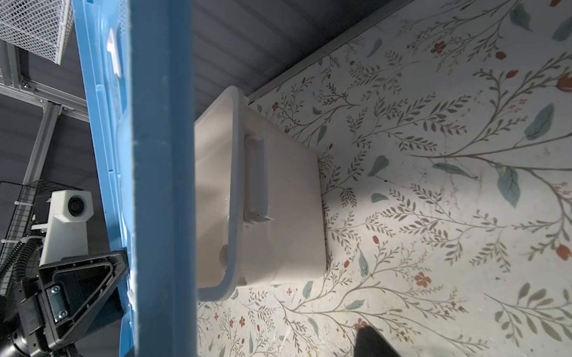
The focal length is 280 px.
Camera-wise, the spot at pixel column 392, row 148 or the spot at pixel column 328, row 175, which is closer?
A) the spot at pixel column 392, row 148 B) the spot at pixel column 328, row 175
A)

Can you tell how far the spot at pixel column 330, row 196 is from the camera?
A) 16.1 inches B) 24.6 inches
A)

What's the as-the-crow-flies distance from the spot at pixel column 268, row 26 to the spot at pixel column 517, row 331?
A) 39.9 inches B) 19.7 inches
B)

